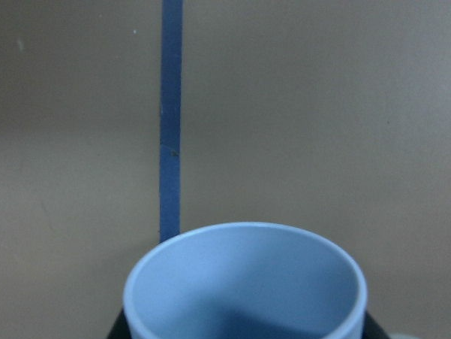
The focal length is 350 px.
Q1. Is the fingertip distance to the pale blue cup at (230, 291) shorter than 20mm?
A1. Yes.

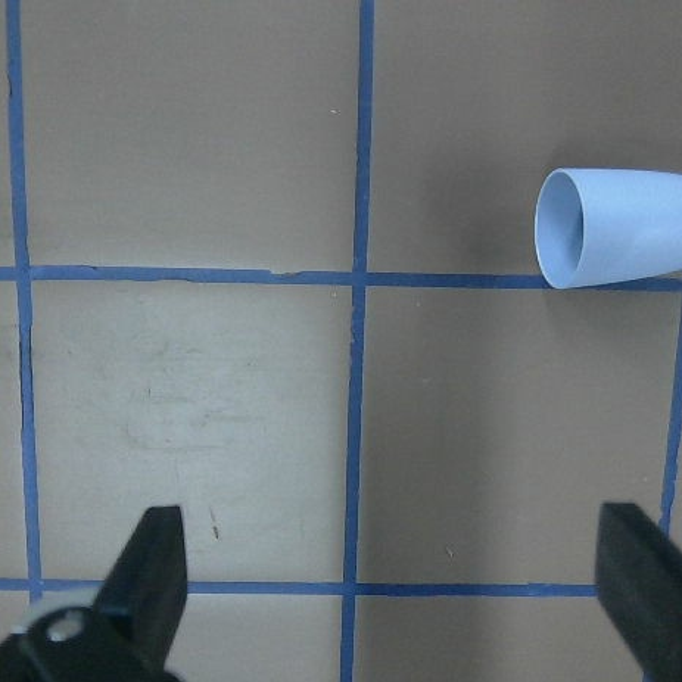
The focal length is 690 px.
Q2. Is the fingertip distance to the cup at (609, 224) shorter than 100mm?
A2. No.

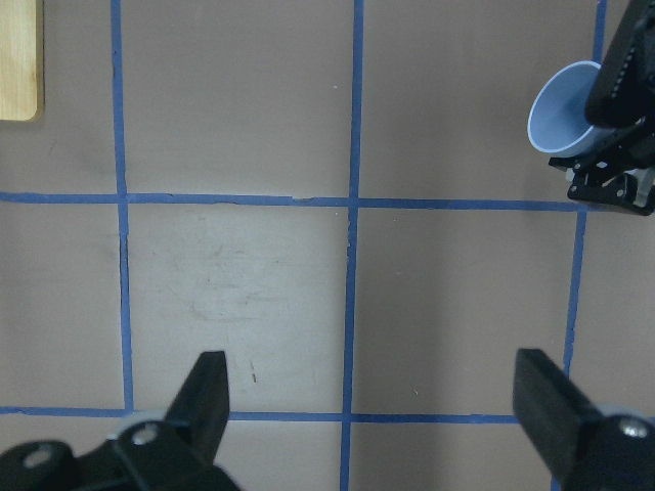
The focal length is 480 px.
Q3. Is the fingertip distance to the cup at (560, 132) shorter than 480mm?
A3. Yes.

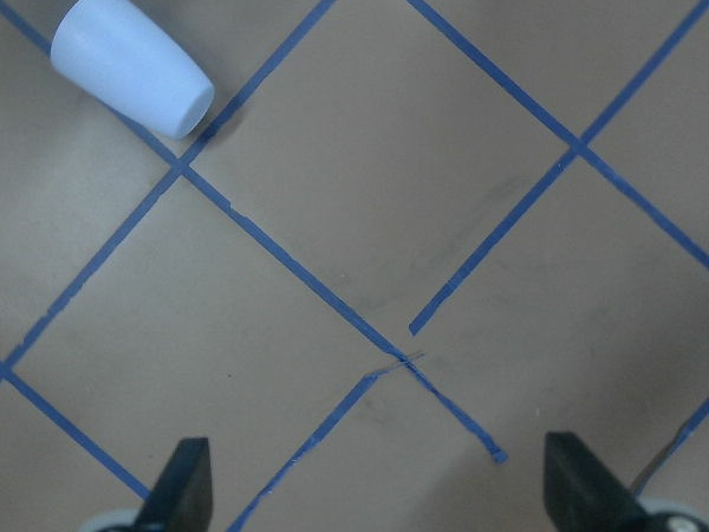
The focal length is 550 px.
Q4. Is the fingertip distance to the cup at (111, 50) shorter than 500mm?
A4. Yes.

